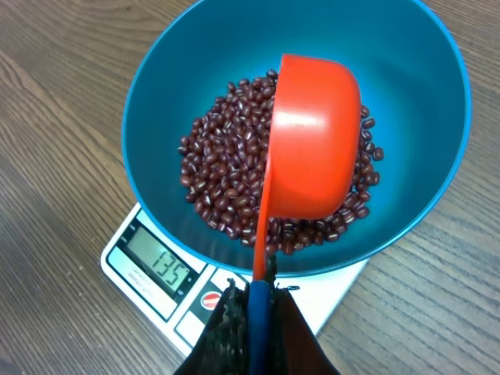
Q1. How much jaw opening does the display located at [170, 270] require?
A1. about 1.9 cm

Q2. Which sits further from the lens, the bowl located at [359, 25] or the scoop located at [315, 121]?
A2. the bowl

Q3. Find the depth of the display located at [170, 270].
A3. about 24.3 cm

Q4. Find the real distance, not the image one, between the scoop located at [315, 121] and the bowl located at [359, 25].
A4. about 11.8 cm

